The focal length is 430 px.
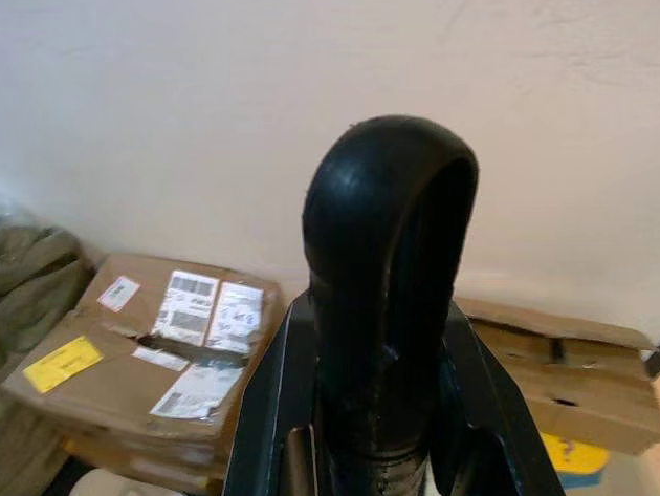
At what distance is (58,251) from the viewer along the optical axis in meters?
0.841

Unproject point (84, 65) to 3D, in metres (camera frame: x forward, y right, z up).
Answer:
(0.571, -0.330, 0.245)

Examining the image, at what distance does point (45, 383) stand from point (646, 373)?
35.11 inches

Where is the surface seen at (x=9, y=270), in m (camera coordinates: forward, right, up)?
(0.746, -0.557, -0.038)

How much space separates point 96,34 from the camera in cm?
53.2

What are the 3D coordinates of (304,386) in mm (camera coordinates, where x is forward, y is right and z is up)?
(69, -4, -22)

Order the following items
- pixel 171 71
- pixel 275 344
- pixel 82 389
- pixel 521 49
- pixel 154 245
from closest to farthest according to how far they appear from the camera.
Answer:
pixel 275 344
pixel 521 49
pixel 171 71
pixel 82 389
pixel 154 245

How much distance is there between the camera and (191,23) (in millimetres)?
490

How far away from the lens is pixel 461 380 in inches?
2.76

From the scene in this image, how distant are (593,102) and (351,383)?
1.635ft

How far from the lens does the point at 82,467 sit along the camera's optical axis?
889mm

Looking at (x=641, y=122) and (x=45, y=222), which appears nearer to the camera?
(x=641, y=122)

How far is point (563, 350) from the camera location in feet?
2.059

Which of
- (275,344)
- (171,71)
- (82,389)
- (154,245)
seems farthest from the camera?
(154,245)

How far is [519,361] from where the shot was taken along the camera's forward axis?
24.33 inches

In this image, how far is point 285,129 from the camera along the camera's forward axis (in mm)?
564

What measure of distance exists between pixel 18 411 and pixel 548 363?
2.800 feet

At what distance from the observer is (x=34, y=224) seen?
0.853 metres

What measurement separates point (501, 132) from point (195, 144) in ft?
1.367

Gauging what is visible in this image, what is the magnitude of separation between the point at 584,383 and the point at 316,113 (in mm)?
508

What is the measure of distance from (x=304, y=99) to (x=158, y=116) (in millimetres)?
225

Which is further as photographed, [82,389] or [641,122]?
[82,389]

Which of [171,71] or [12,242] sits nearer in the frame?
[171,71]
